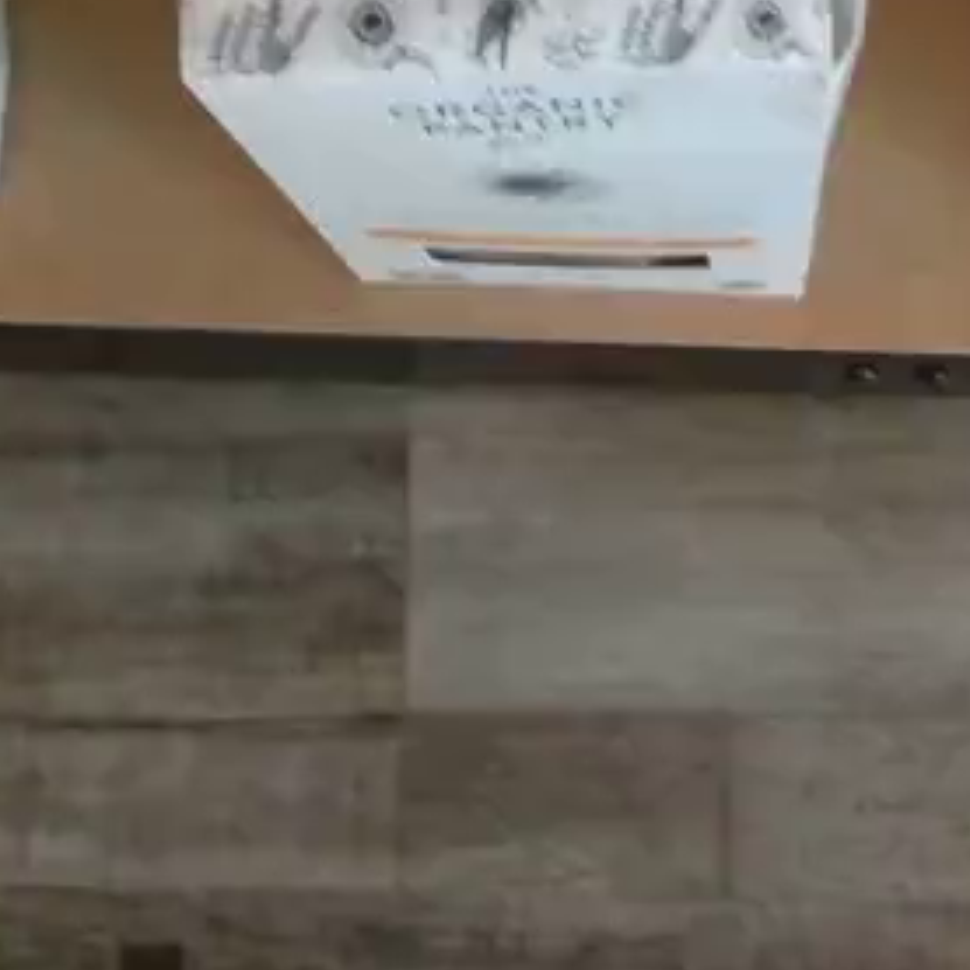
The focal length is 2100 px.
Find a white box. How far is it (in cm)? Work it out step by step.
Location: (527, 12)
Edges: (183, 11), (858, 22)
Span in the image = sqrt((858 - 183)**2 + (22 - 11)**2) = 675 px
Actual span ~ 12.3 cm
Depth = focal length * actual span / span in the image = 2100 * 12.3 / 675 = 38.3 cm
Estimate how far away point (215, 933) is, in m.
0.618
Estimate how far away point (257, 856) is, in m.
0.620
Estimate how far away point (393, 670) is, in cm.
62.5
